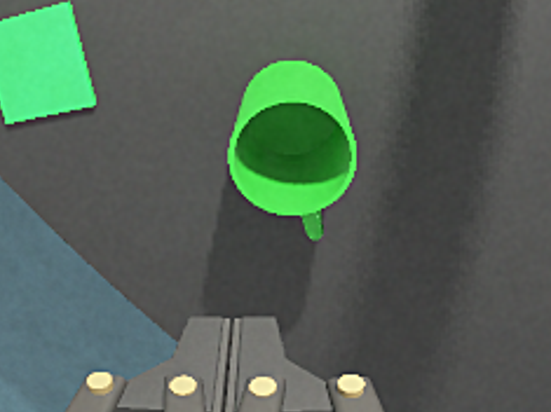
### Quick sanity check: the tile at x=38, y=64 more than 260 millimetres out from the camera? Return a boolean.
True

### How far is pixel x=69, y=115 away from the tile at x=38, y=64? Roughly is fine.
46 millimetres or so.

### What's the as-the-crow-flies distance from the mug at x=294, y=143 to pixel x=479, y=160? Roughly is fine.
About 142 millimetres.

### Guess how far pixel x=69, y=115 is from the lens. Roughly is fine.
Its depth is about 399 millimetres.

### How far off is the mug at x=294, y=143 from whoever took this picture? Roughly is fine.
400 millimetres.

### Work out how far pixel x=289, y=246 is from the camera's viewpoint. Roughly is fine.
Depth: 443 millimetres.

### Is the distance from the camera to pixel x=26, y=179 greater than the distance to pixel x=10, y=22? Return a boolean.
True

